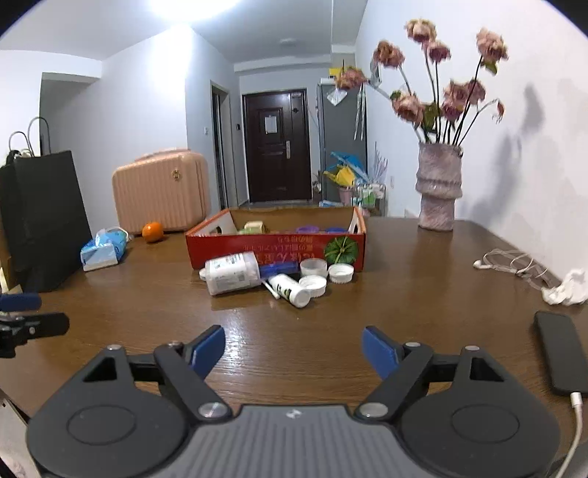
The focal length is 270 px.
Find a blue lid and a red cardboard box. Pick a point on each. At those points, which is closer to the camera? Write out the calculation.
Blue lid: at (268, 271), depth: about 41.8 cm
Red cardboard box: at (280, 244), depth: about 46.4 cm
Depths: 41.8 < 46.4
Answer: blue lid
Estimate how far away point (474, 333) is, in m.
0.285
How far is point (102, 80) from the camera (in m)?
2.285
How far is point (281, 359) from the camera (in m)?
0.284
